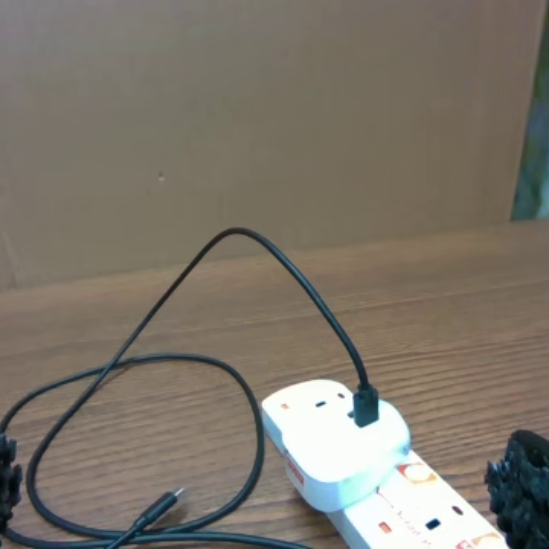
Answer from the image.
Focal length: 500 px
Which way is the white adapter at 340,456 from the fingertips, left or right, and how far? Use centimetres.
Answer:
Right by 4.0 cm
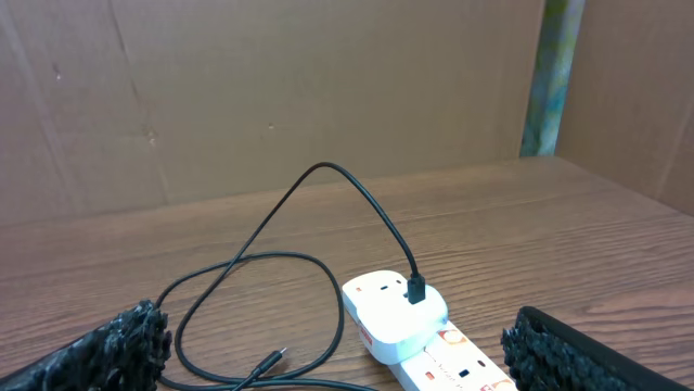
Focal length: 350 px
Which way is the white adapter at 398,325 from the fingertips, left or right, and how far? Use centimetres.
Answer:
Right by 4.0 cm
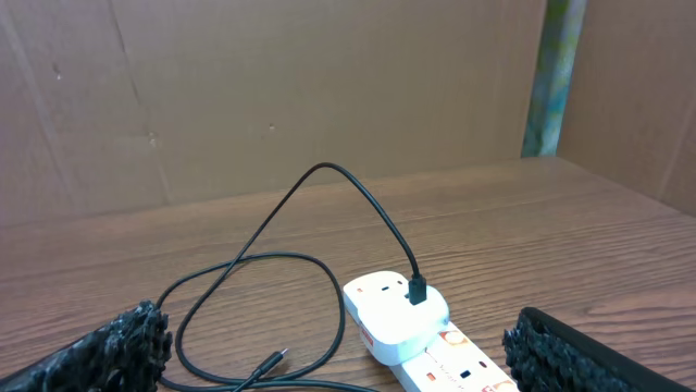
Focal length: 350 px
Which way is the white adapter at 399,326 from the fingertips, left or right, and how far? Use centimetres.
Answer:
Right by 4.0 cm
